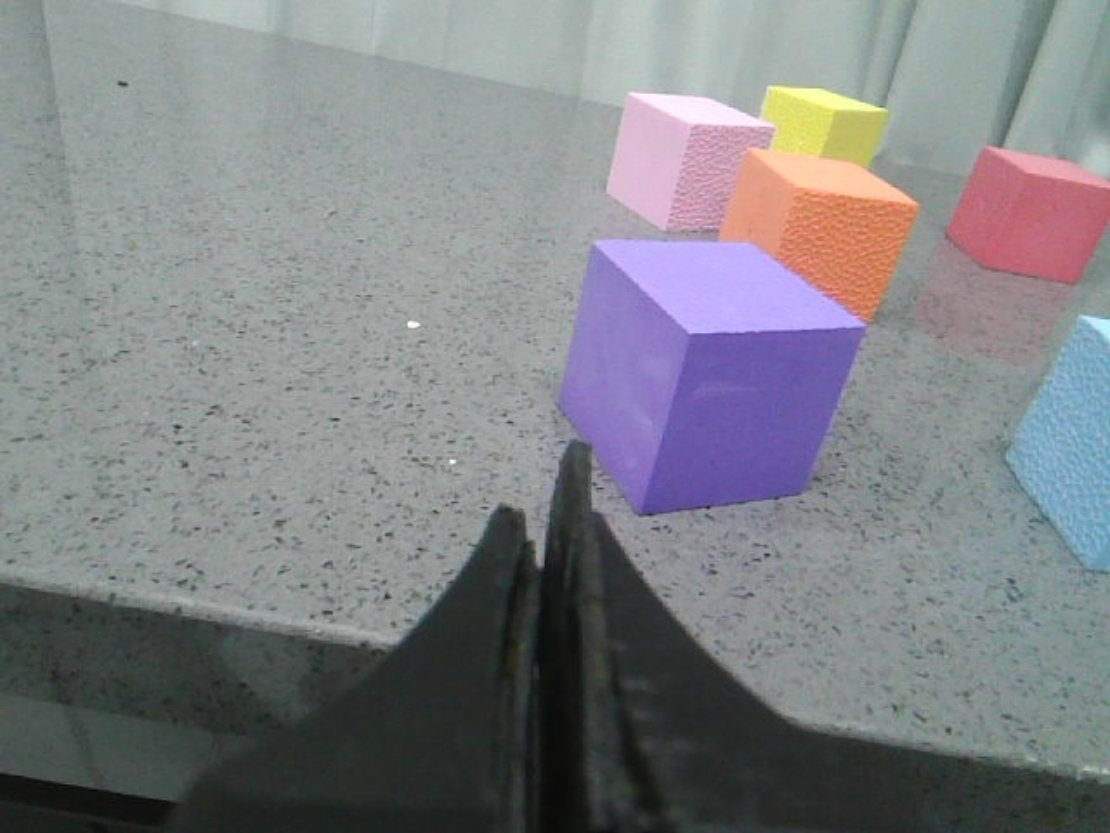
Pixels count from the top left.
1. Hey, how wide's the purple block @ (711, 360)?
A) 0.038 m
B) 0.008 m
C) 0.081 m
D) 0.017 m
C) 0.081 m
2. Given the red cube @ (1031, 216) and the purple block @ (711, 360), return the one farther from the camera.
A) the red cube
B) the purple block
A) the red cube
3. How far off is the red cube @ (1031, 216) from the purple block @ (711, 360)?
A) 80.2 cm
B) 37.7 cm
B) 37.7 cm
